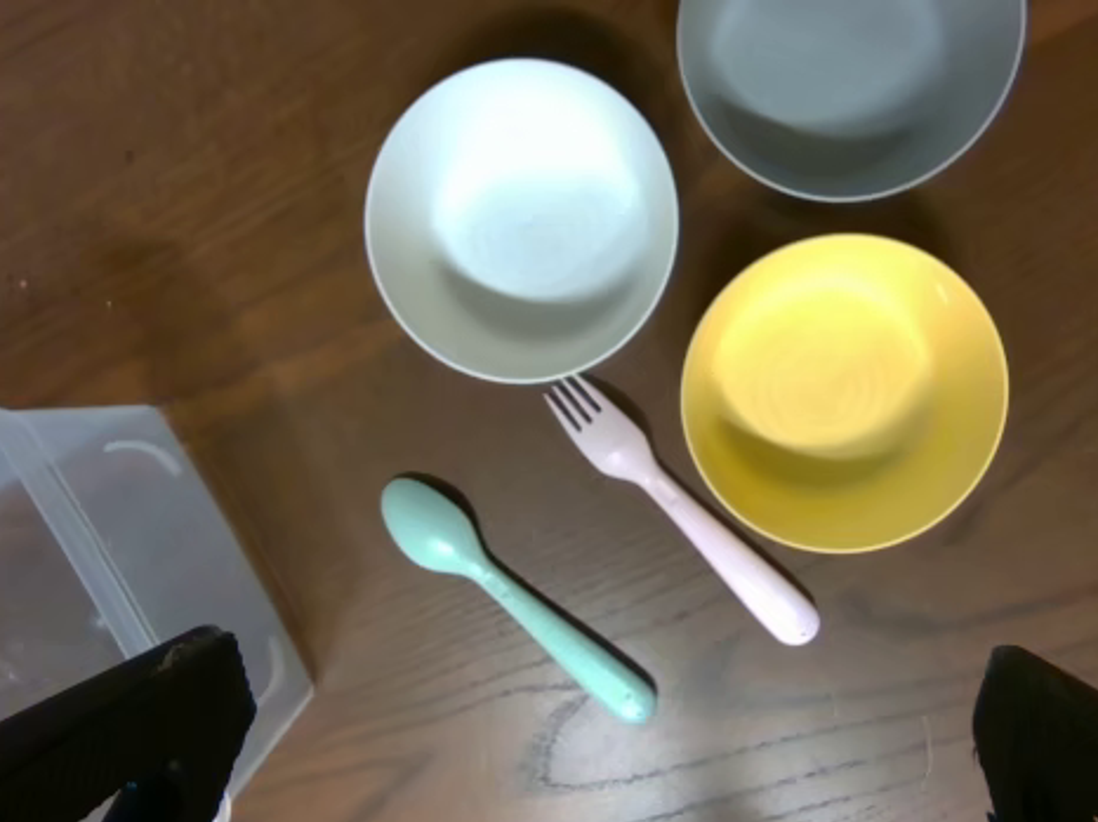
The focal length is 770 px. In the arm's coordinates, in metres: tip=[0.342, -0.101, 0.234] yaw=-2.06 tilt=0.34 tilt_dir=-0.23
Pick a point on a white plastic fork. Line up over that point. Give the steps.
White plastic fork: pixel (604, 434)
Spot straight below the gripper: (653, 448)
Error right in the picture ≈ -0.022 m
Error up in the picture ≈ 0.007 m
Picture right, in the arm's axes = (cos(yaw), sin(yaw)) = (cos(-2.06), sin(-2.06)) = (-0.470, -0.883)
Picture up, in the arm's axes = (-sin(yaw), cos(yaw)) = (0.883, -0.470)
Move = error right × picture right + error up × picture up = -0.022 × (-0.470, -0.883) + 0.007 × (0.883, -0.470) = (0.017, 0.016) m
Goal = tip + move = (0.342, -0.101) + (0.017, 0.016) = (0.359, -0.085) m
Length of the move = √(0.017² + 0.016²) = 0.023 m
Lined up already (within 0.02 m)? 0.023 ≥ 0.02, so no
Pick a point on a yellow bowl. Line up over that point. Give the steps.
Yellow bowl: pixel (847, 356)
Spot straight below the gripper: (653, 448)
Error right in the picture ≈ 0.081 m
Error up in the picture ≈ 0.041 m
Picture right, in the arm's axes = (cos(yaw), sin(yaw)) = (cos(-2.06), sin(-2.06)) = (-0.470, -0.883)
Picture up, in the arm's axes = (-sin(yaw), cos(yaw)) = (0.883, -0.470)
Move = error right × picture right + error up × picture up = 0.081 × (-0.470, -0.883) + 0.041 × (0.883, -0.470) = (-0.002, -0.091) m
Goal = tip + move = (0.342, -0.101) + (-0.002, -0.091) = (0.340, -0.192) m
Length of the move = √((-0.002)² + (-0.091)²) = 0.091 m
Lined up already (within 0.02 m)? 0.091 ≥ 0.02, so no
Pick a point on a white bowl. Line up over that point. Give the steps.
White bowl: pixel (521, 189)
Spot straight below the gripper: (653, 448)
Error right in the picture ≈ -0.058 m
Error up in the picture ≈ 0.112 m
Picture right, in the arm's axes = (cos(yaw), sin(yaw)) = (cos(-2.06), sin(-2.06)) = (-0.470, -0.883)
Picture up, in the arm's axes = (-sin(yaw), cos(yaw)) = (0.883, -0.470)
Move = error right × picture right + error up × picture up = -0.058 × (-0.470, -0.883) + 0.112 × (0.883, -0.470) = (0.126, -0.001) m
Goal = tip + move = (0.342, -0.101) + (0.126, -0.001) = (0.468, -0.102) m
Length of the move = √(0.126² + (-0.001)²) = 0.126 m
Lined up already (within 0.02 m)? 0.126 ≥ 0.02, so no
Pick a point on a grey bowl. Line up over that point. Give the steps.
Grey bowl: pixel (847, 90)
Spot straight below the gripper: (653, 448)
Error right in the picture ≈ 0.077 m
Error up in the picture ≈ 0.150 m
Picture right, in the arm's axes = (cos(yaw), sin(yaw)) = (cos(-2.06), sin(-2.06)) = (-0.470, -0.883)
Picture up, in the arm's axes = (-sin(yaw), cos(yaw)) = (0.883, -0.470)
Move = error right × picture right + error up × picture up = 0.077 × (-0.470, -0.883) + 0.150 × (0.883, -0.470) = (0.096, -0.138) m
Goal = tip + move = (0.342, -0.101) + (0.096, -0.138) = (0.438, -0.239) m
Length of the move = √(0.096² + (-0.138)²) = 0.168 m
Lined up already (within 0.02 m)? 0.168 ≥ 0.02, so no
